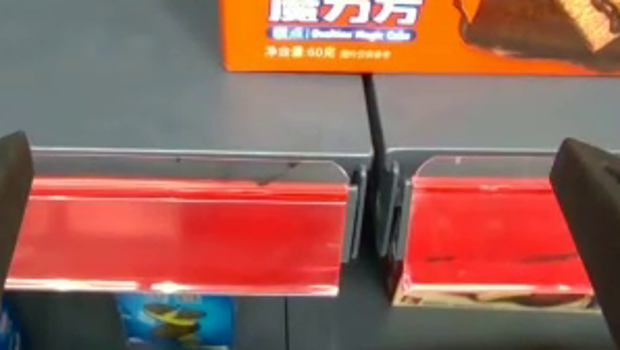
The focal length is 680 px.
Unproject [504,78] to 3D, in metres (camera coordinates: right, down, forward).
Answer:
(0.067, -0.034, 0.247)

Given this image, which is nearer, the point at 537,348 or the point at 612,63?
the point at 612,63

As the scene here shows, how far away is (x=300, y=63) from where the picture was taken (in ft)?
0.781

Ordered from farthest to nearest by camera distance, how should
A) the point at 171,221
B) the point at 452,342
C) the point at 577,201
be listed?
the point at 452,342
the point at 171,221
the point at 577,201

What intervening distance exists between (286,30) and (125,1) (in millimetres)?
76

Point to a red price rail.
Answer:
(169, 221)

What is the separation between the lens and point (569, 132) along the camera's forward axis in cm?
23.3

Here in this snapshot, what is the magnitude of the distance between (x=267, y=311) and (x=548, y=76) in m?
0.439

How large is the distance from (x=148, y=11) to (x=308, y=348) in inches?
16.81

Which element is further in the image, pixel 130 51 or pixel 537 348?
pixel 537 348

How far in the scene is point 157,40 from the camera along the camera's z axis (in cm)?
24.9

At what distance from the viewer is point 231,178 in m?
0.216

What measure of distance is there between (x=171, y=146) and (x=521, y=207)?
0.371 feet

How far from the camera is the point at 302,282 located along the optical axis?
23.4cm

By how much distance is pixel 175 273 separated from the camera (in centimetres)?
23.0

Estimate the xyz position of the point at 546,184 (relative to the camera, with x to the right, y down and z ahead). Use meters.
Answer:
(0.073, 0.003, 0.221)

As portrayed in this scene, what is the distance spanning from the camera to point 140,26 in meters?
0.254

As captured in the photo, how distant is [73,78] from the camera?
23.4 centimetres
